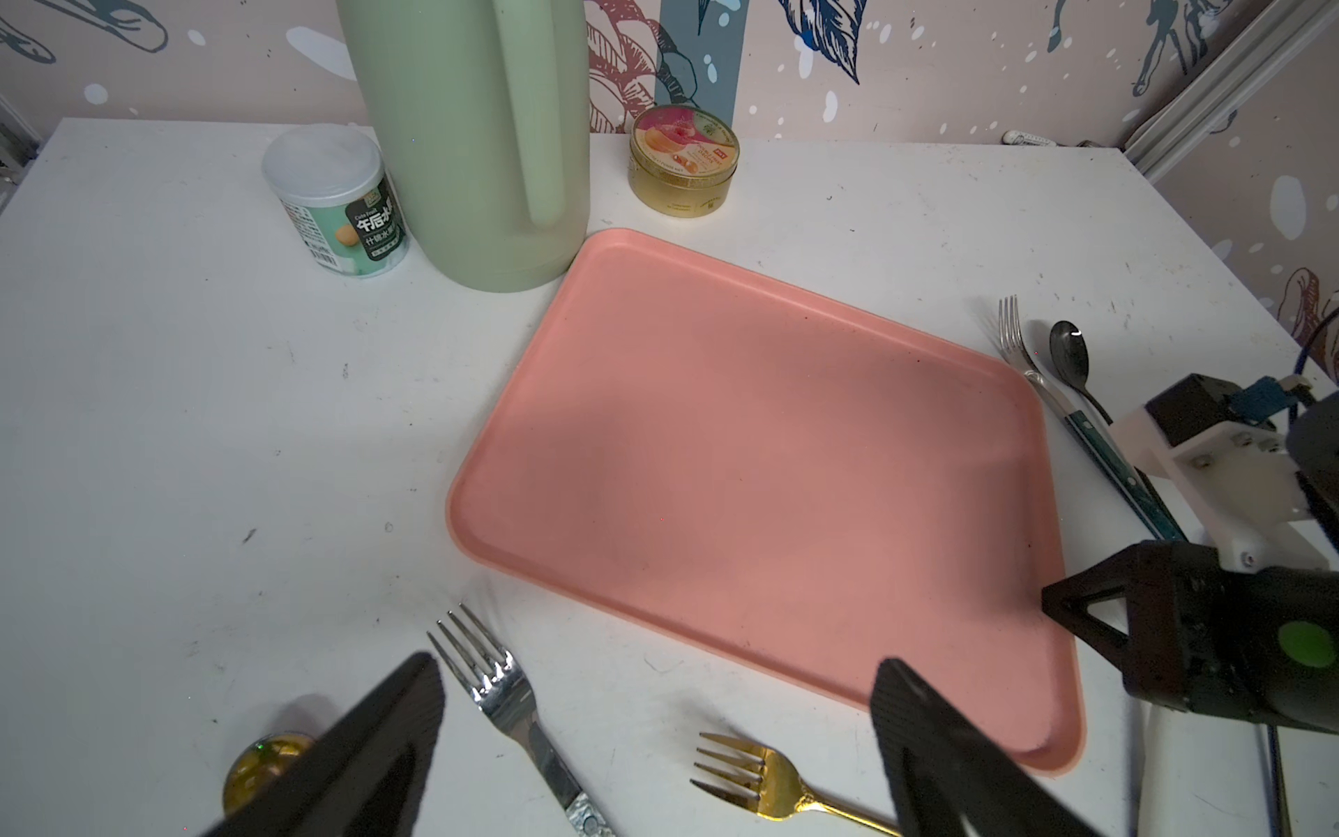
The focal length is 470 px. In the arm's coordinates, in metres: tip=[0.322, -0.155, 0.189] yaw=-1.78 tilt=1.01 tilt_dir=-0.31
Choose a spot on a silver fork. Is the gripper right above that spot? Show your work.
Silver fork: at (499, 690)
Spot straight below the gripper: (611, 695)
Gap right in the picture ≈ -0.057 m
Gap up in the picture ≈ 0.002 m
Picture right, in the arm's axes = (cos(yaw), sin(yaw)) = (cos(-1.78), sin(-1.78)) = (-0.208, -0.978)
Picture up, in the arm's axes = (-sin(yaw), cos(yaw)) = (0.978, -0.208)
Move = gap right × picture right + gap up × picture up = -0.057 × (-0.208, -0.978) + 0.002 × (0.978, -0.208) = (0.014, 0.055) m
Goal = tip + move = (0.322, -0.155) + (0.014, 0.055) = (0.336, -0.100) m
Length of the move = √(0.014² + 0.055²) = 0.057 m
Lined up (within 0.02 m)? 0.057 ≥ 0.02, so no
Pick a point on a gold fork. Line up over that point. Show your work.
Gold fork: at (778, 794)
Spot straight below the gripper: (611, 695)
Gap right in the picture ≈ 0.086 m
Gap up in the picture ≈ -0.041 m
Picture right, in the arm's axes = (cos(yaw), sin(yaw)) = (cos(-1.78), sin(-1.78)) = (-0.208, -0.978)
Picture up, in the arm's axes = (-sin(yaw), cos(yaw)) = (0.978, -0.208)
Move = gap right × picture right + gap up × picture up = 0.086 × (-0.208, -0.978) + (-0.041) × (0.978, -0.208) = (-0.058, -0.076) m
Goal = tip + move = (0.322, -0.155) + (-0.058, -0.076) = (0.264, -0.231) m
Length of the move = √((-0.058)² + (-0.076)²) = 0.096 m
Lined up already (within 0.02 m)? 0.096 ≥ 0.02, so no
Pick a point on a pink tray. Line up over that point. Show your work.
Pink tray: at (750, 466)
Spot straight below the gripper: (611, 695)
Gap right in the picture ≈ 0.088 m
Gap up in the picture ≈ 0.126 m
Picture right, in the arm's axes = (cos(yaw), sin(yaw)) = (cos(-1.78), sin(-1.78)) = (-0.208, -0.978)
Picture up, in the arm's axes = (-sin(yaw), cos(yaw)) = (0.978, -0.208)
Move = gap right × picture right + gap up × picture up = 0.088 × (-0.208, -0.978) + 0.126 × (0.978, -0.208) = (0.105, -0.112) m
Goal = tip + move = (0.322, -0.155) + (0.105, -0.112) = (0.427, -0.267) m
Length of the move = √(0.105² + (-0.112)²) = 0.154 m
Lined up already (within 0.02 m)? 0.154 ≥ 0.02, so no
